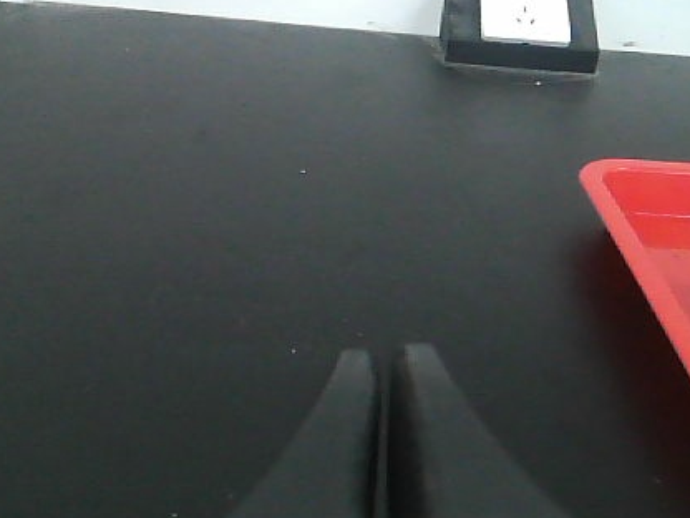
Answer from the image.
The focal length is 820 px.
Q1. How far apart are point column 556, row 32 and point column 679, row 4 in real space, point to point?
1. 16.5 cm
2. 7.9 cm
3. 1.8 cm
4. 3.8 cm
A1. 1

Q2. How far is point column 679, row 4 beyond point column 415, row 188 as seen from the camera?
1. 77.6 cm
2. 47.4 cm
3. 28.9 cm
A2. 3

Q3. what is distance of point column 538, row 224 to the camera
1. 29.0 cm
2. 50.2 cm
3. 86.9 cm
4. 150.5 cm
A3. 2

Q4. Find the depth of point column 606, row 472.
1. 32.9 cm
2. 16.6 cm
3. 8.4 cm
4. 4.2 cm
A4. 1

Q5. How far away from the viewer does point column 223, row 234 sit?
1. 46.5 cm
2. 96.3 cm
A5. 1

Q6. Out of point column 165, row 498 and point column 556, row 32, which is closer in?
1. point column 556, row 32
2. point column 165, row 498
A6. 2

